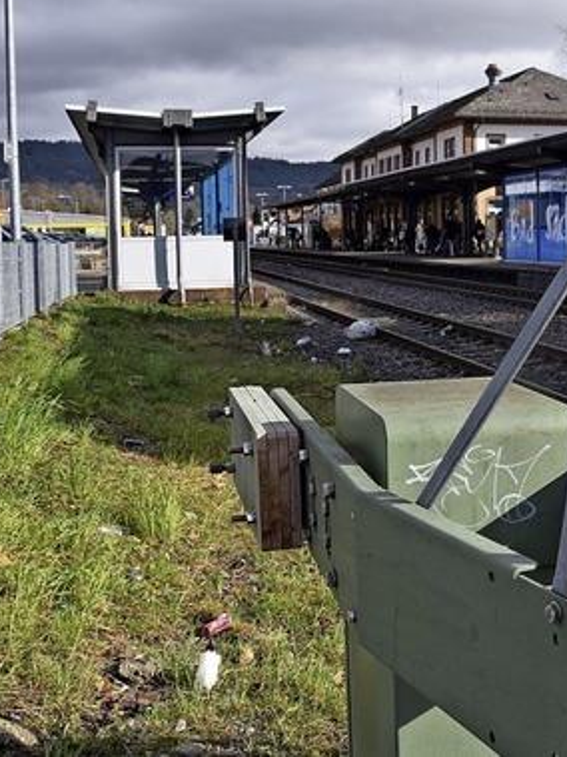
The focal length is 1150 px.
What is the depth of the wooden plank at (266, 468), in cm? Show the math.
Edge pixels: (260, 386), (275, 551)
True size ≈ 40.6 cm
Size in the image = √((275 - 260)² + (551 - 386)²) = 166 px
Distance from the camera = focal length · true size / size in the image = 1150 · 40.6 / 166 = 281.3 cm
